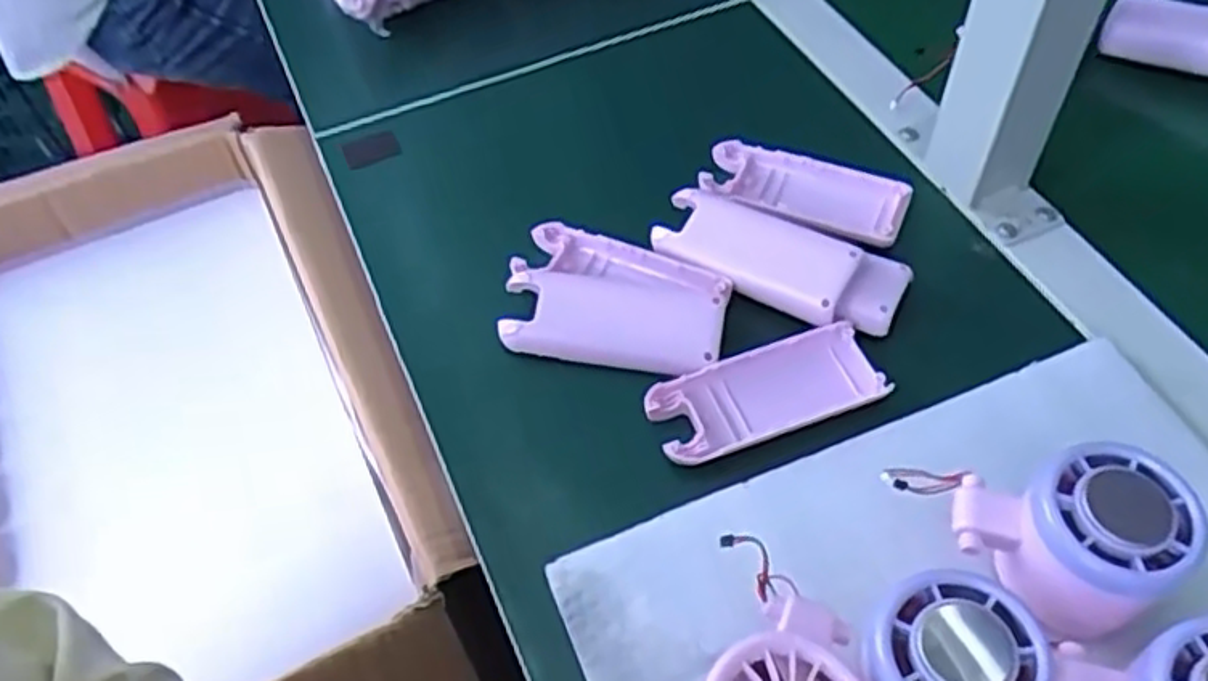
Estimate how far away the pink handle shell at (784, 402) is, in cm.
41.6
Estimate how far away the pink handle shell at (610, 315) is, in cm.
44.7
